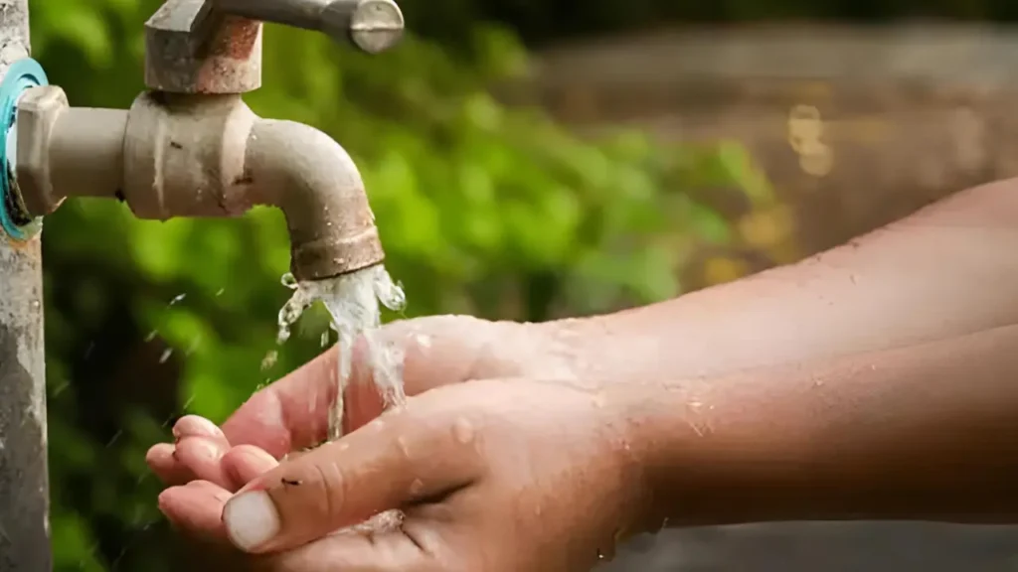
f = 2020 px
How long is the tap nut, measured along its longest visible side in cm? 3.3 cm
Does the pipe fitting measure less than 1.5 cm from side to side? nope
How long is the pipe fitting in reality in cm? 9.4 cm
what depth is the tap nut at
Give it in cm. 52.0 cm
